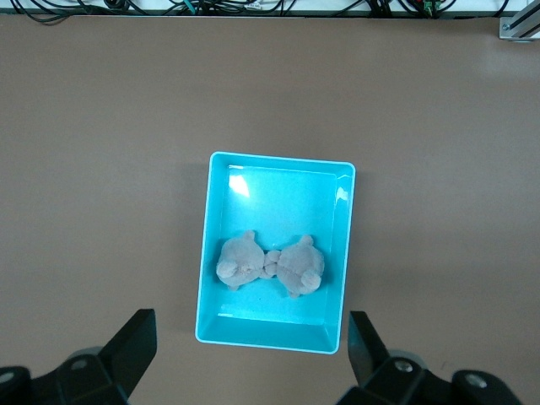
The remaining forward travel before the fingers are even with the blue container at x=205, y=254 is 388 mm.
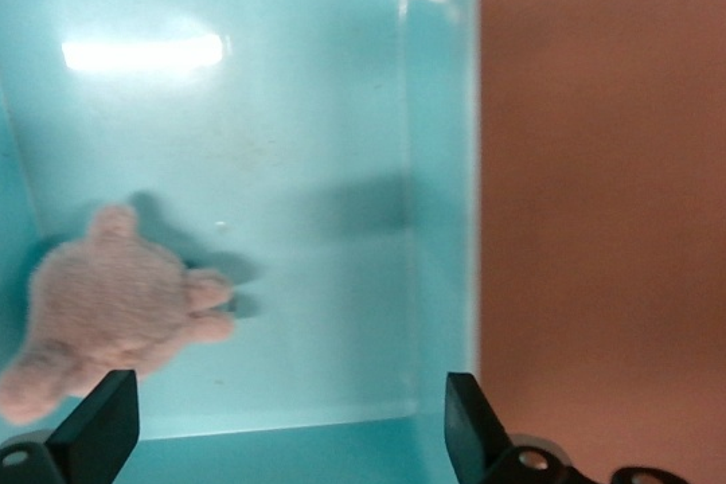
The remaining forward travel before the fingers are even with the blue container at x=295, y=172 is 142 mm.
